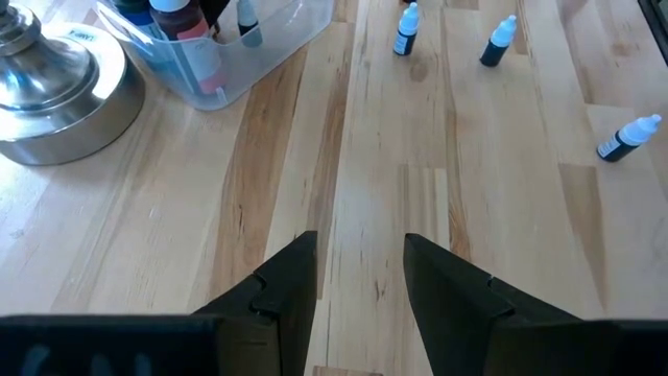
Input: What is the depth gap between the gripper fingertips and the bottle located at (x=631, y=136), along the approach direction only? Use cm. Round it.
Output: 16 centimeters.
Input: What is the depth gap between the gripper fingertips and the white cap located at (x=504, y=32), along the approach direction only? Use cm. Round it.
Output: 24 centimeters.
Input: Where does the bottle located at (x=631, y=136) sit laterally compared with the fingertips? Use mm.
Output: Right: 220 millimeters.
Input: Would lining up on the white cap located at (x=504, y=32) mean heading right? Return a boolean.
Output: True
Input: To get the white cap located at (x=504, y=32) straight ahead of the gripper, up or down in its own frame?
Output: Up.
